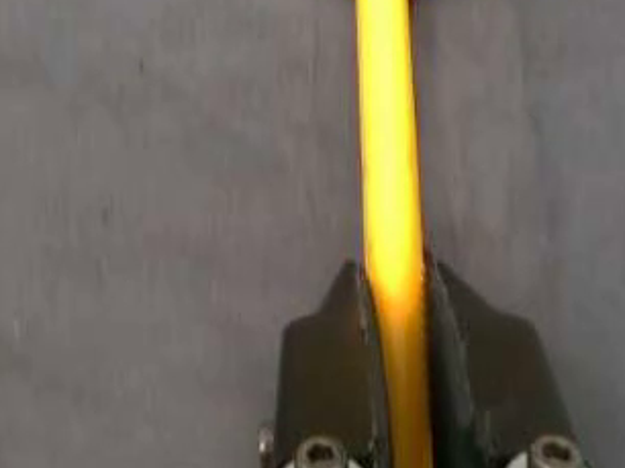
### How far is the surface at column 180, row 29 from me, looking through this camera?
About 6.3 inches.

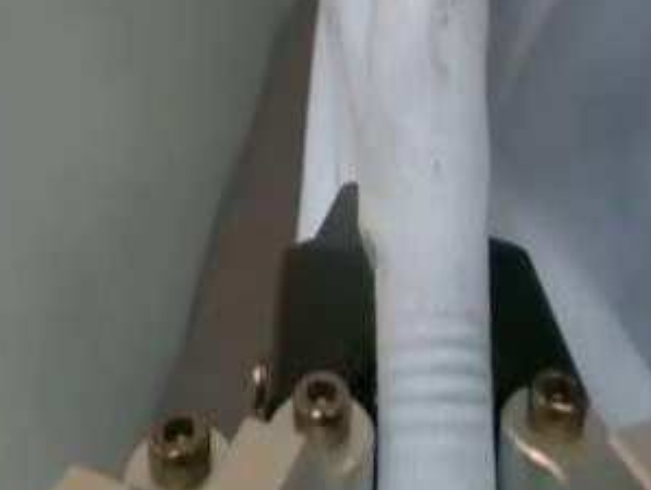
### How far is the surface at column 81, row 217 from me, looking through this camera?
About 24.8 inches.

